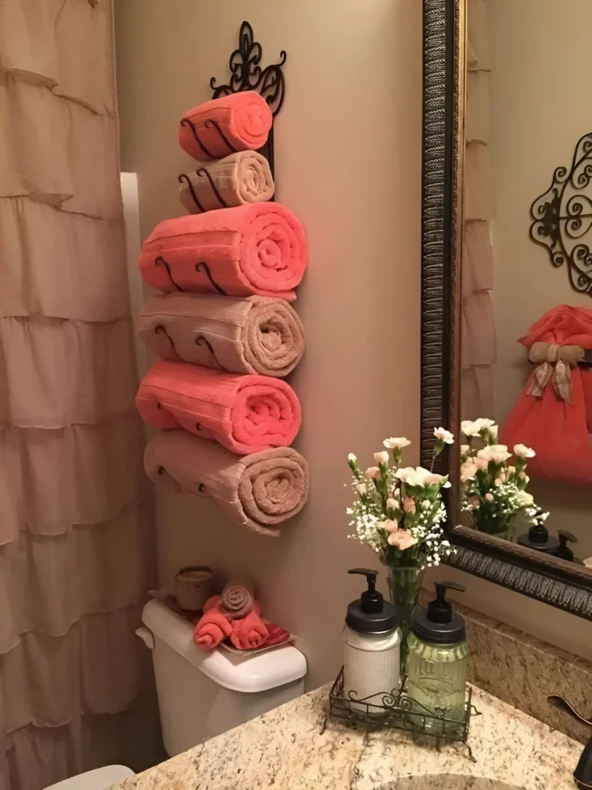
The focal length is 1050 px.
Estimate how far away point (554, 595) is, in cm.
147.3
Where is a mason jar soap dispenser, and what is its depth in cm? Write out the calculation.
Position in the image: (438, 660)
Endpoints: (438, 582), (438, 731)
Size in pixels = 731 − 582 = 149 px
Actual size ≈ 21.3 cm
Distance = focal length × actual size ÷ size in pixels = 1050 × 21.3 ÷ 149 = 150.1 cm
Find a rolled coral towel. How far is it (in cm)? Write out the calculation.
Position in the image: (228, 252)
Endpoints: (139, 257), (307, 249)
Size in pixels = √((307 − 139)² + (257 − 249)²) = 168 px
Actual size ≈ 28.1 cm
Distance = focal length × actual size ÷ size in pixels = 1050 × 28.1 ÷ 168 = 175.6 cm
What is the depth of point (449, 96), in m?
1.54
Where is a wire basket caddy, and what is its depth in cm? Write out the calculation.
Position in the image: (401, 713)
Endpoints: (330, 698), (467, 727)
Size in pixels = √((467 − 330)² + (727 − 698)²) = 140 px
Actual size ≈ 20.2 cm
Distance = focal length × actual size ÷ size in pixels = 1050 × 20.2 ÷ 140 = 151.5 cm
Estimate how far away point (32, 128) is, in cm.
200.3
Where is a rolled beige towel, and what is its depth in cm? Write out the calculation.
Position in the image: (225, 332)
Endpoints: (139, 322), (304, 342)
Size in pixels = √((304 − 139)² + (342 − 322)²) = 166 px
Actual size ≈ 28.1 cm
Distance = focal length × actual size ÷ size in pixels = 1050 × 28.1 ÷ 166 = 177.7 cm
